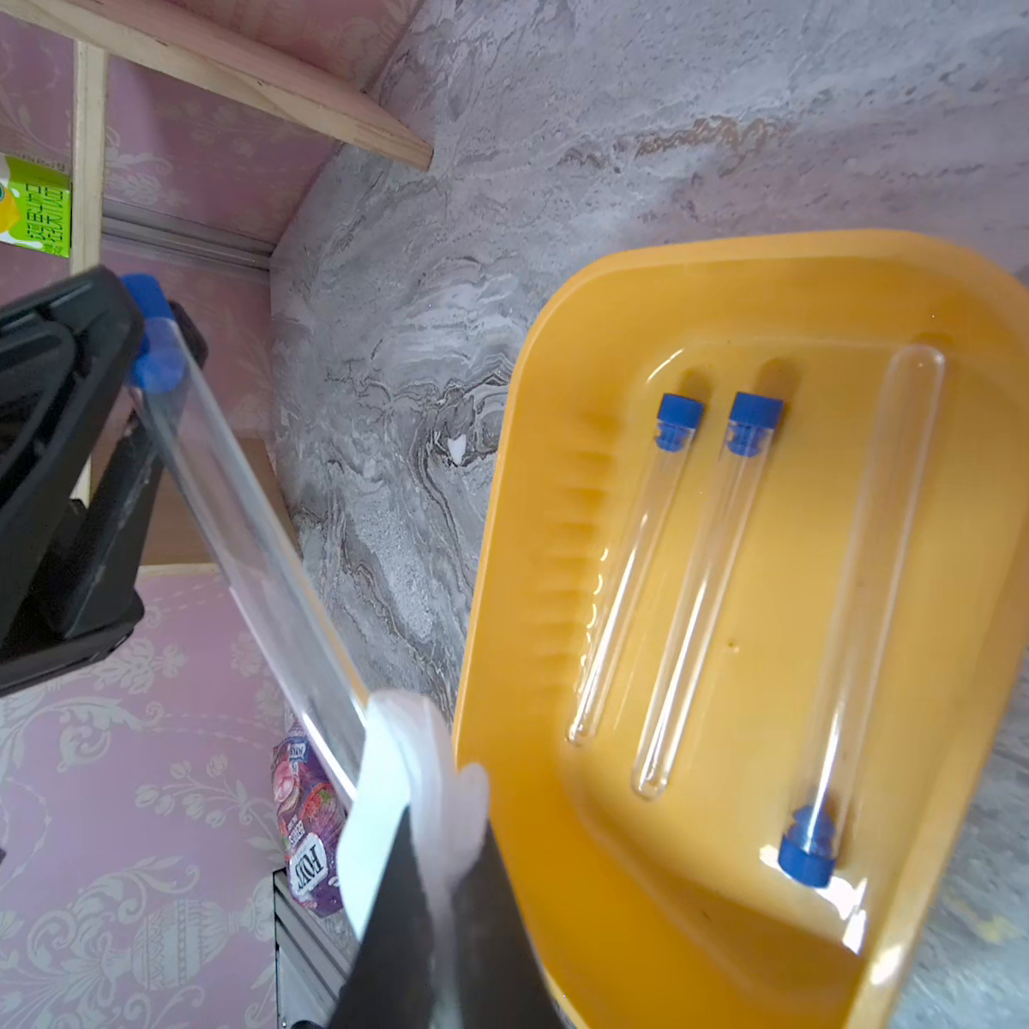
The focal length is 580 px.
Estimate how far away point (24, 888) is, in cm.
57.4
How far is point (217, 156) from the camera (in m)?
0.61
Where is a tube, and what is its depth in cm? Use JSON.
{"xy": [808, 851], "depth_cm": 18.7}
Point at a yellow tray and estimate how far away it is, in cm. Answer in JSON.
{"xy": [676, 934], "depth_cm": 22.9}
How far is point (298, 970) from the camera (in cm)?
62.4
